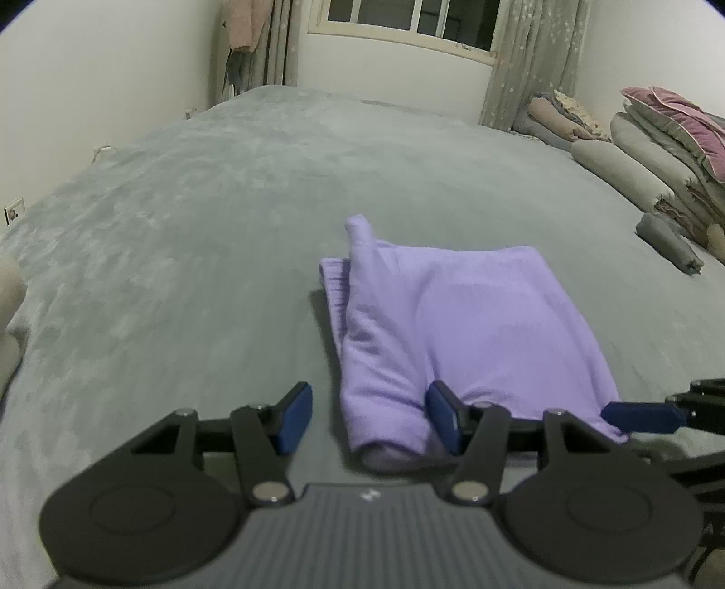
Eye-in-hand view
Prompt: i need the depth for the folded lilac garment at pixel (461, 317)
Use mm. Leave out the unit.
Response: 186

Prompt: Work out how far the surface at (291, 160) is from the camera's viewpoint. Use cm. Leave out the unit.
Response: 41.6

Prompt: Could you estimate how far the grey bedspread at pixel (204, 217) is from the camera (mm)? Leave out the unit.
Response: 268

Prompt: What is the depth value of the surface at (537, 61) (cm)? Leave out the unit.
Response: 172.5

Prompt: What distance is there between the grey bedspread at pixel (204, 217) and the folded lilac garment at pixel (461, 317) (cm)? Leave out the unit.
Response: 23.3

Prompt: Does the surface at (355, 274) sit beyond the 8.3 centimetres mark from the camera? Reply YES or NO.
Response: YES

